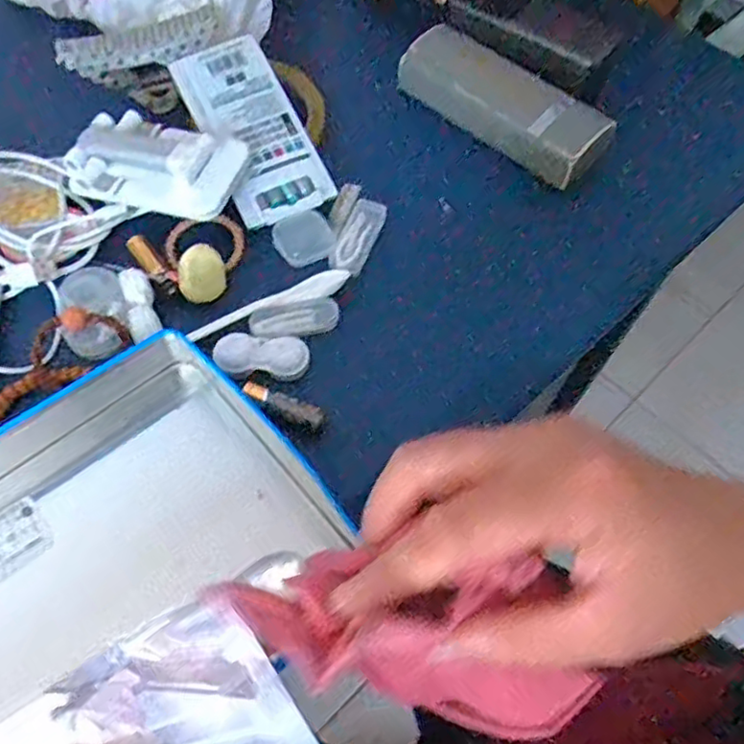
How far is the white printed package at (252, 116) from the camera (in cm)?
44.3
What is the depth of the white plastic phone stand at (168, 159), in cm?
41.2
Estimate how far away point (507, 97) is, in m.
0.466
